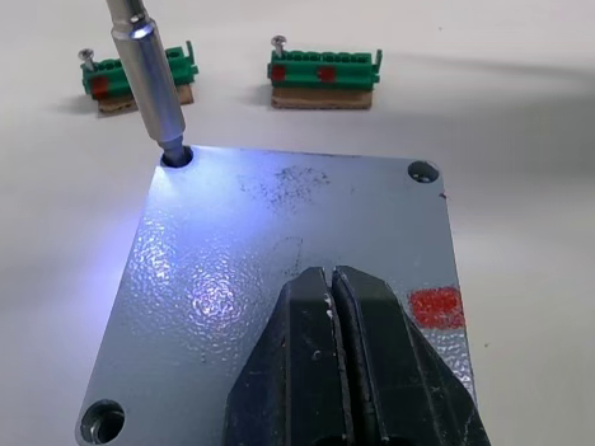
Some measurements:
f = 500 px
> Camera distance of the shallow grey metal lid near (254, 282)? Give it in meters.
0.104 meters.
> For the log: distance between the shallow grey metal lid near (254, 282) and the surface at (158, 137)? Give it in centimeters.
Somewhere around 5.9 centimeters.
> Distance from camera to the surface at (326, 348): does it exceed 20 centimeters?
No
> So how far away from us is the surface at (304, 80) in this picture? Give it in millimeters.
The depth is 217 millimeters.
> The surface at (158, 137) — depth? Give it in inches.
Maybe 5.5 inches.
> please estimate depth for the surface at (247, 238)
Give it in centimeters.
11.1 centimeters, roughly.
